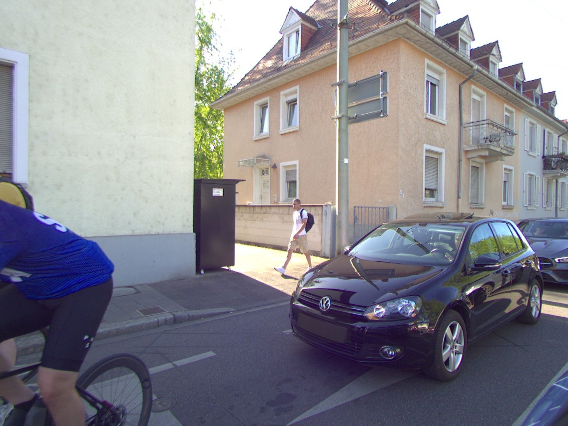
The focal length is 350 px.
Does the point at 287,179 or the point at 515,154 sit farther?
the point at 515,154

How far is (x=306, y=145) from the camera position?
15538 millimetres

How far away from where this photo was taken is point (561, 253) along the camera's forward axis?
7082 millimetres

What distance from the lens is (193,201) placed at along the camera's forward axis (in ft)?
23.6

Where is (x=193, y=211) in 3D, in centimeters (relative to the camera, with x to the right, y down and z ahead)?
(-186, -2, 720)

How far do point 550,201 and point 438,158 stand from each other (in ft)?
54.9

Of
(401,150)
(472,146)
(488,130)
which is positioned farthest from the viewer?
(488,130)

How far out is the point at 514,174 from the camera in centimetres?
1973

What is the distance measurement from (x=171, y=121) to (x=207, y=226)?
2.15 meters

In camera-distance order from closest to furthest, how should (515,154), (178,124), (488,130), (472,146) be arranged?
(178,124), (472,146), (488,130), (515,154)

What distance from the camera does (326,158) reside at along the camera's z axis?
1466 centimetres

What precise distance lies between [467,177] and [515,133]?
268 inches

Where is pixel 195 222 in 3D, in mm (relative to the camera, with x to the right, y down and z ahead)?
(-1907, 199, 7584)

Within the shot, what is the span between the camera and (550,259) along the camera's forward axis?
705 cm

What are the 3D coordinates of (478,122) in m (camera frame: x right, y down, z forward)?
(8.25, -3.71, 15.01)

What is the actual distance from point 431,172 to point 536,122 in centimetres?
1384

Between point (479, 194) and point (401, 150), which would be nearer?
point (401, 150)

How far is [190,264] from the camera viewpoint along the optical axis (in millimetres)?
7127

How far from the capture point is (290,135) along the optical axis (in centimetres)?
1633

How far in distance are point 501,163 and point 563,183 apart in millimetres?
12496

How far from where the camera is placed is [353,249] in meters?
4.67

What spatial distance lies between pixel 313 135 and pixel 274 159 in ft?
8.89
